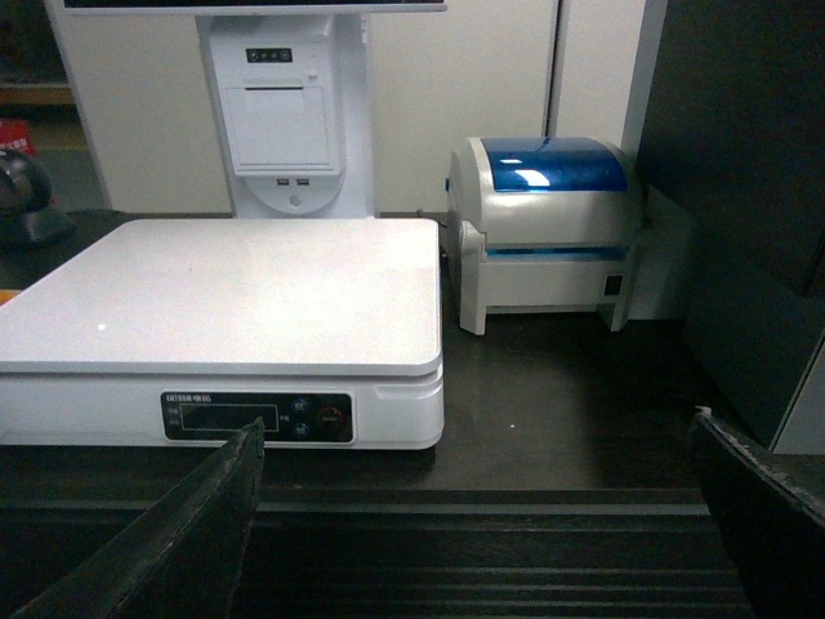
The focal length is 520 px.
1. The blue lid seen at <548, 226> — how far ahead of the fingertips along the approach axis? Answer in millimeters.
Roughly 385 mm ahead of the tips.
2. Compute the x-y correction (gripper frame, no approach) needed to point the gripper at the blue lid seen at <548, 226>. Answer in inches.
Move the gripper 4.1 in right and 3.8 in down.
